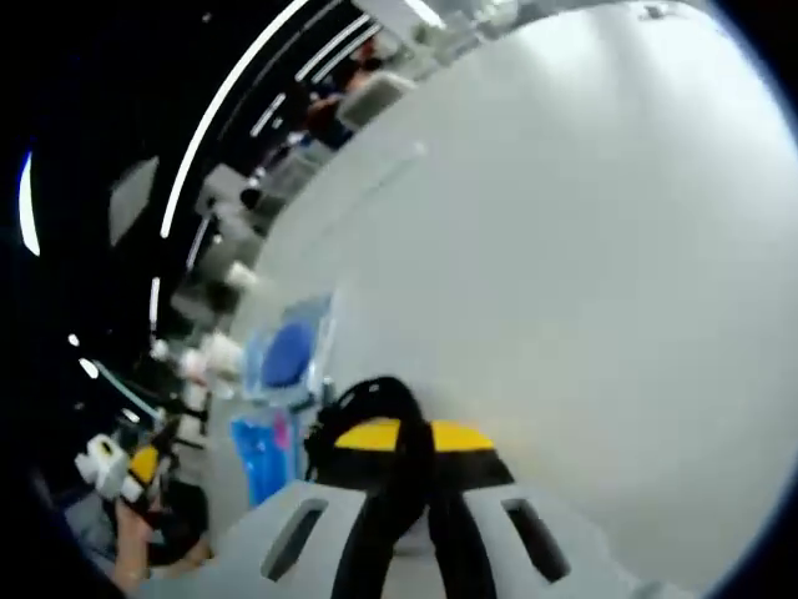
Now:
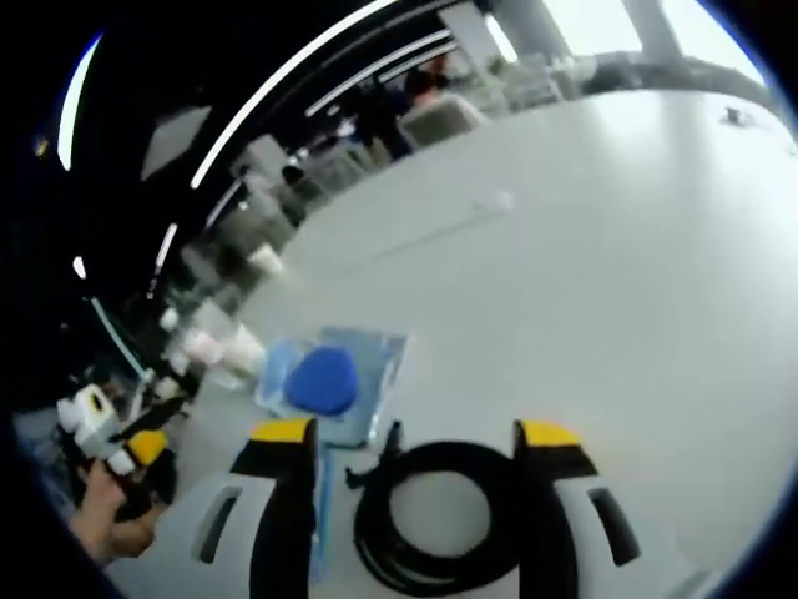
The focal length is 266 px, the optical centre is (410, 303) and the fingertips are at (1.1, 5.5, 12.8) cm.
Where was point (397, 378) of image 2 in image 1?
[330, 330]
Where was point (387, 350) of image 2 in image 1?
[325, 308]
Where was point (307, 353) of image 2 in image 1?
[274, 338]
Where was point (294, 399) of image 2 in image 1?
[269, 381]
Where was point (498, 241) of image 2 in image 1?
[415, 184]
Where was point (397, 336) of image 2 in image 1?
[328, 294]
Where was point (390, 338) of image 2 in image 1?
[325, 298]
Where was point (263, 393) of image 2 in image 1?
[247, 387]
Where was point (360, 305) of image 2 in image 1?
[311, 281]
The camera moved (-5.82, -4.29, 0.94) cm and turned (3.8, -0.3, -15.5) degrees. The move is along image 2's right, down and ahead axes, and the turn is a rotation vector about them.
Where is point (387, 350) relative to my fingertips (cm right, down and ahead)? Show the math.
In image 1: (325, 308)
Lens distortion: small
Without the rotation = (325, 308) rotated by (-3.8, 0.3, 15.5) degrees = (326, 303)
Parallax in x = 326 − 387 = -61 px
Pixels from centre = 326 − 410 = -84 px
Depth = (focal length × move right − pixels from centre × move ahead) / parallax = (266 × (-5.82) − (-84) × 0.94) / (-61) = (-1548.12 − (-78.96)) / (-61) = -1469.16 / (-61) = 24.1 cm
Right of the camera = (x − centre x) × depth / focal length = (387 − 410) × 24.1 / 266 = -2.1 cm
Down from the camera = (y − centre y) × depth / focal length = (350 − 303) × 24.1 / 266 = 4.3 cm
Offset = (right, down, depth) − fingertips = (-2.1, 4.3, 24.1) − (1.1, 5.5, 12.8) = (-3.2, -1.2, 11.3) cm
Between the fingers? no
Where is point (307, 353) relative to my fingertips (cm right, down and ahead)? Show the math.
In image 1: (274, 338)
Lens distortion: too large to triangulate
Depth by eye ≈ 29.8 cm
Right of the camera ≈ -12.4 cm
Down from the camera ≈ 6.1 cm
Offset = (right, down, depth) − fingertips = (-12.4, 6.1, 29.8) − (1.1, 5.5, 12.8) = (-13.5, 0.6, 17.0) cm
Between the fingers? no
